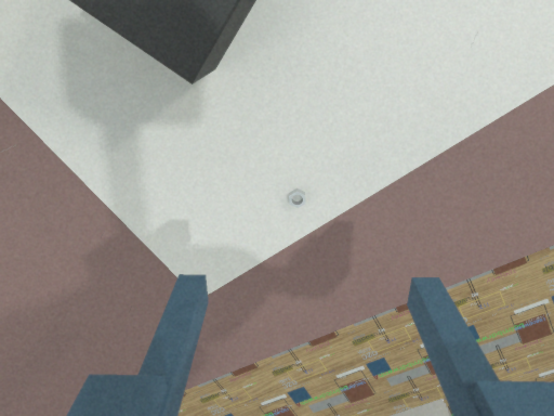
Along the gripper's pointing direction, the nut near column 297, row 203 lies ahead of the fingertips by 0.08 m.
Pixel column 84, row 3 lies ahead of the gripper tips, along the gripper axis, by 0.03 m.
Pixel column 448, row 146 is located 0.12 m from the end effector's fingertips.
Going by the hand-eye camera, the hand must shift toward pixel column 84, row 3 up.
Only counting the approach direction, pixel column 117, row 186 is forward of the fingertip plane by 0.09 m.
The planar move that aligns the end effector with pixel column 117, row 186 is 0.11 m to the left and 0.01 m up.
